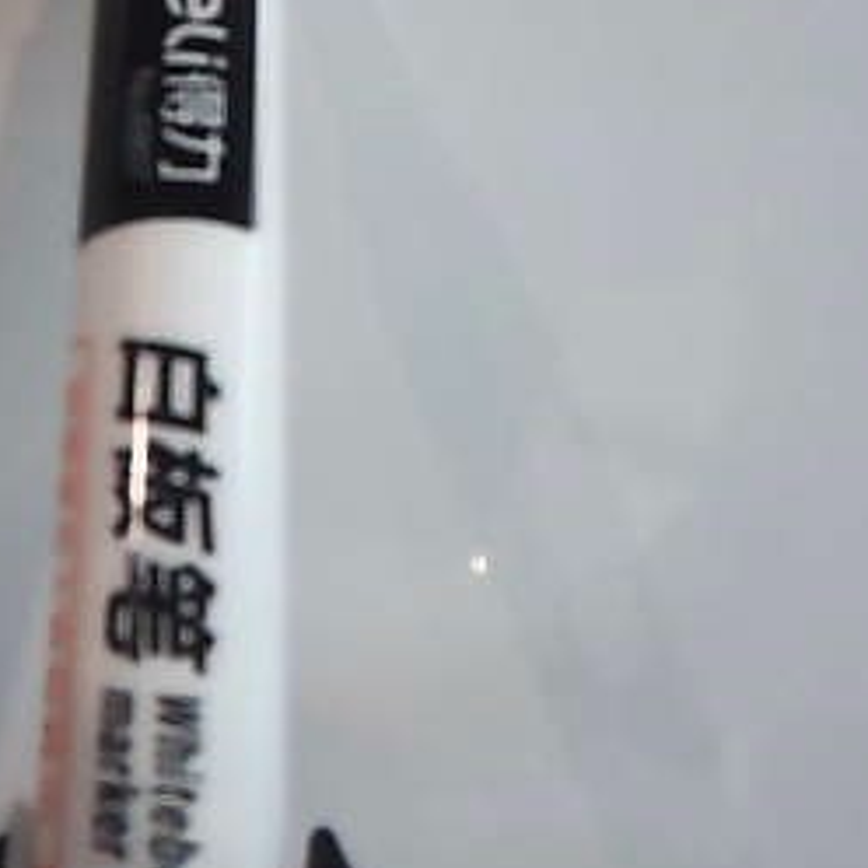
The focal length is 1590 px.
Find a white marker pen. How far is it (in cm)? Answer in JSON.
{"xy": [166, 670], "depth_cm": 9.4}
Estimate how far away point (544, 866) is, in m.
0.171
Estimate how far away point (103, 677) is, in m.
0.094
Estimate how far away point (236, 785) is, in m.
0.093
